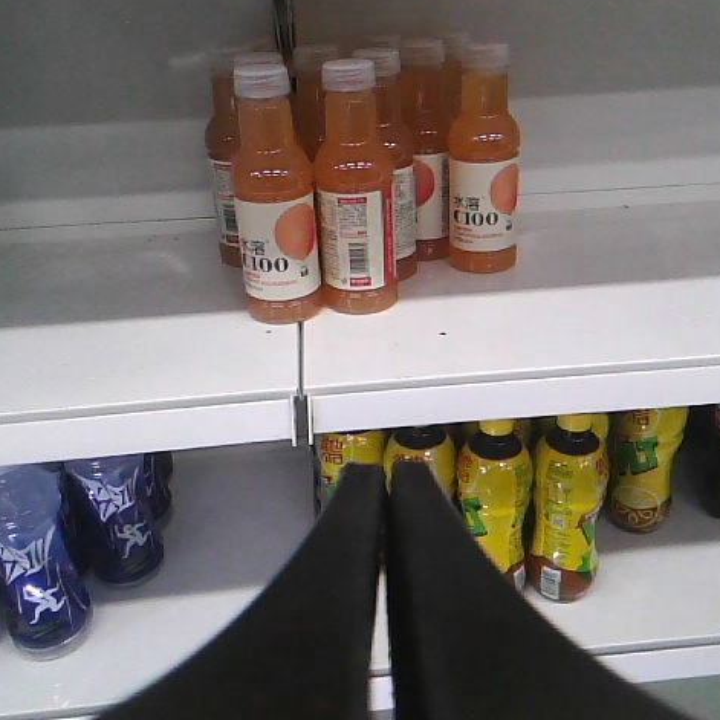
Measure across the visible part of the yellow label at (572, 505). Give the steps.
True size ≈ 5.6 cm
Opposite edges: (535, 503), (599, 507)
Apparent size = √((599 − 535)² + (507 − 503)²) = 64 px
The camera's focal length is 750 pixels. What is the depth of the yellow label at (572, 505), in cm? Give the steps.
Depth = focal length × true size / apparent size = 750 × 5.6 / 64 = 65.6 cm
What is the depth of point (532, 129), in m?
0.81
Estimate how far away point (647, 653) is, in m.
0.68
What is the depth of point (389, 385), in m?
0.53
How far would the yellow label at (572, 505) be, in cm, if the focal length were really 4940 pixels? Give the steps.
Depth = focal length × true size / apparent size = 4940 × 5.6 / 64 = 432.2 cm
